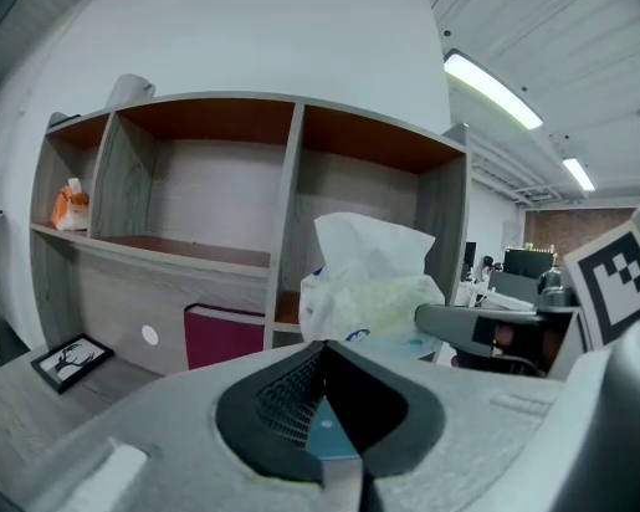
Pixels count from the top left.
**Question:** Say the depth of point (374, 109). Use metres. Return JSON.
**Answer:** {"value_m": 0.317}

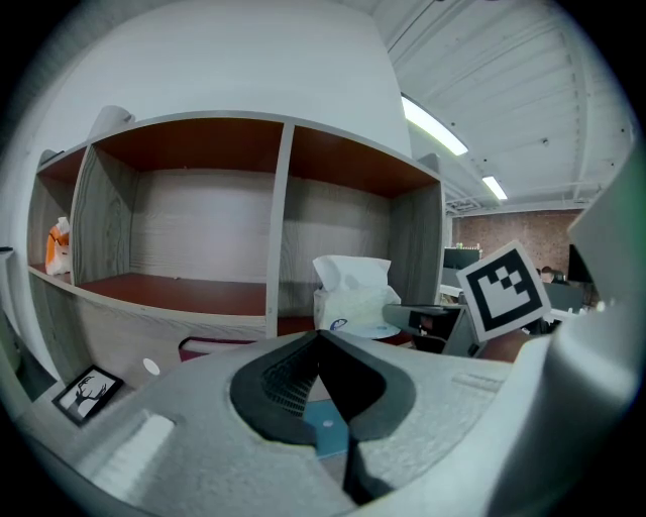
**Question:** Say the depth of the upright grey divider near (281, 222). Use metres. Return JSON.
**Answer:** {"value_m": 0.136}

